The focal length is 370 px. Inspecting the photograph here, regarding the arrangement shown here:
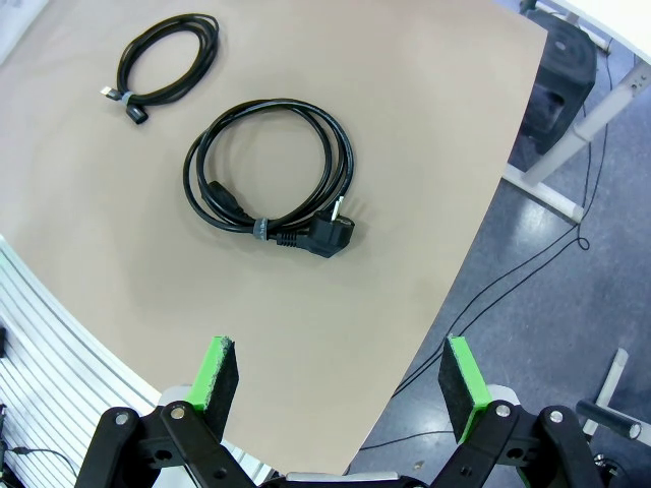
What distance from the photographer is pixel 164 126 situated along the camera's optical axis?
0.385 m

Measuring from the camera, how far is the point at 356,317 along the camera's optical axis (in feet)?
1.077

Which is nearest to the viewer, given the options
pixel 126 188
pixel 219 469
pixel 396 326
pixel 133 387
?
pixel 219 469

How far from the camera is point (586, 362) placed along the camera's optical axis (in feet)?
3.520

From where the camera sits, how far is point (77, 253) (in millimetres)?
377

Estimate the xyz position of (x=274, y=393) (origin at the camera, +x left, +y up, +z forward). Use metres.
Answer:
(0.051, -0.132, 0.327)

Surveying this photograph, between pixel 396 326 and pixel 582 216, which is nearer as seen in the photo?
pixel 396 326

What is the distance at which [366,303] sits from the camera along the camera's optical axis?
1.080 ft

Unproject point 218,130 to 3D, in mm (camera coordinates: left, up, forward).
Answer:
(116, 129, 362)

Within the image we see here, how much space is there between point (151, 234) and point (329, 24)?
12.44 inches

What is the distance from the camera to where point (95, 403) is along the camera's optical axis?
50.0 centimetres

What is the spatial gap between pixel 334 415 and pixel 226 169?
10.44 inches

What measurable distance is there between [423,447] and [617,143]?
4.740 feet

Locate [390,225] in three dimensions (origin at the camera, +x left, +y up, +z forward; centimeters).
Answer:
(-5.7, 2.6, 33.7)

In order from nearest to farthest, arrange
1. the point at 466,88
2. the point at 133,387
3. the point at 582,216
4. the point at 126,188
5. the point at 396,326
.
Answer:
the point at 396,326 → the point at 466,88 → the point at 126,188 → the point at 133,387 → the point at 582,216

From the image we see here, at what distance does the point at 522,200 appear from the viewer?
1188 mm

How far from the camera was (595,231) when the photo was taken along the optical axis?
1131 mm

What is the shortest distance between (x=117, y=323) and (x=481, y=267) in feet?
3.663

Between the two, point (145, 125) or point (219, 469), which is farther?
point (145, 125)

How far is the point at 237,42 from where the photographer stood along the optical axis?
391 mm

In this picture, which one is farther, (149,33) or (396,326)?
(149,33)

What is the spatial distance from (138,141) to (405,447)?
4.002ft

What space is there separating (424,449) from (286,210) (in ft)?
3.739
